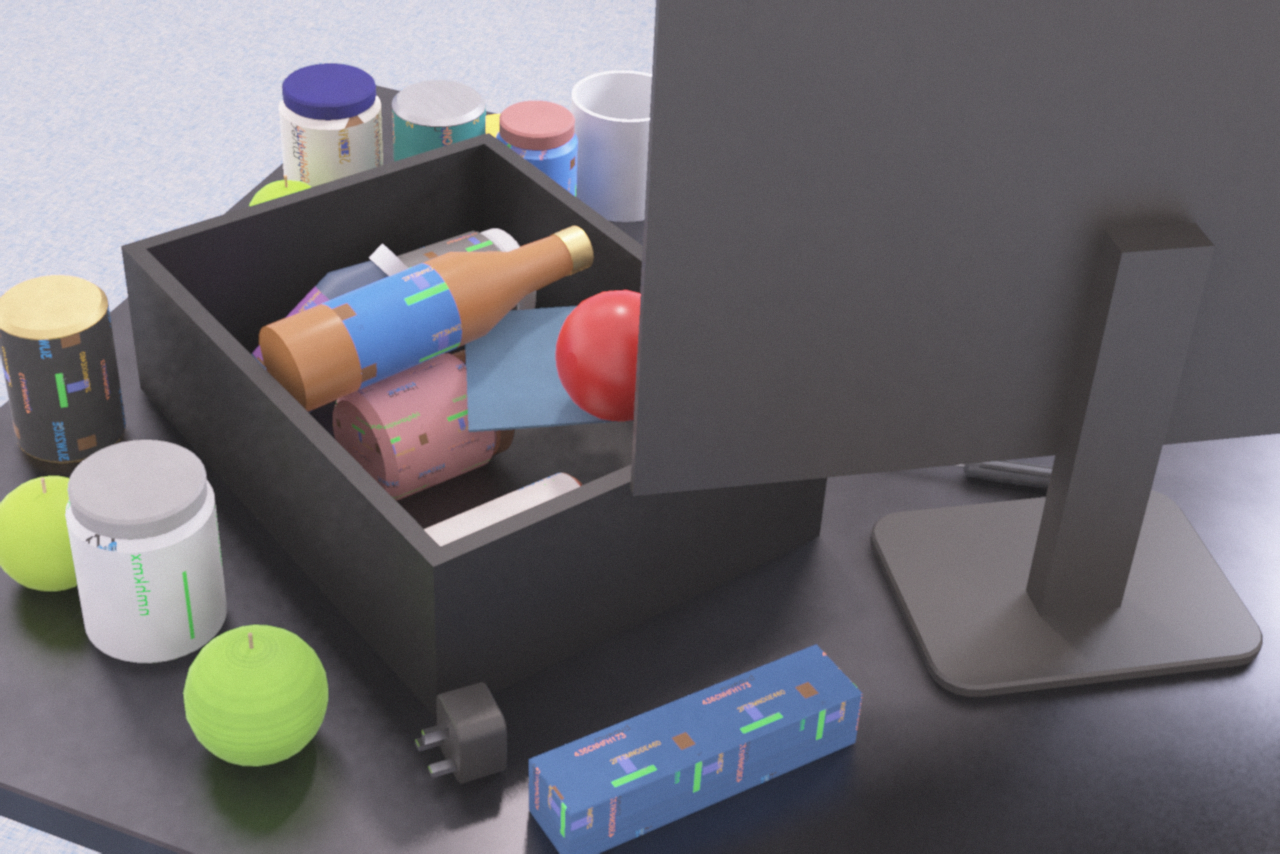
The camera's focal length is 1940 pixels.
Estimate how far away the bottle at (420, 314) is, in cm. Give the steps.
Actual size ≈ 23.6 cm
Edge pixels: (271, 375), (590, 245)
Size in pixels = √((590 - 271)² + (375 - 245)²) = 344 px
Depth = focal length × actual size / size in pixels = 1940 × 23.6 / 344 = 133.1 cm
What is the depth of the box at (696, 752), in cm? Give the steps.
Actual size ≈ 20.0 cm
Edge pixels: (535, 817), (857, 688)
Size in pixels = √((857 - 535)² + (817 - 688)²) = 347 px
Depth = focal length × actual size / size in pixels = 1940 × 20.0 / 347 = 111.8 cm
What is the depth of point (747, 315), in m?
1.069
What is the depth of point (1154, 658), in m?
1.198
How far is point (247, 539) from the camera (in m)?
1.266
